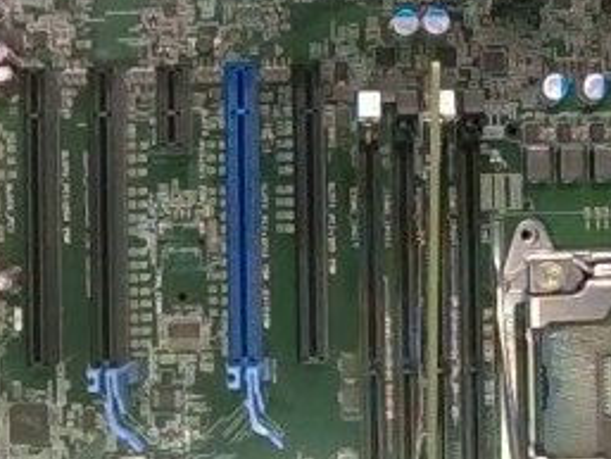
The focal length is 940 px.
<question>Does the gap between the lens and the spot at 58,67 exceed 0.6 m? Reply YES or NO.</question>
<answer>NO.</answer>
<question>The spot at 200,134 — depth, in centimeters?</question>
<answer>About 29.1 cm.</answer>
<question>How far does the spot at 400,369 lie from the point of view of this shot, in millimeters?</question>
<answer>Roughly 287 mm from the viewpoint.</answer>
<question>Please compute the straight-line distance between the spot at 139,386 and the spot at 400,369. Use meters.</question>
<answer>0.080 m</answer>
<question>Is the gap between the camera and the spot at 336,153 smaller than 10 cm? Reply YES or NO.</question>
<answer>NO.</answer>
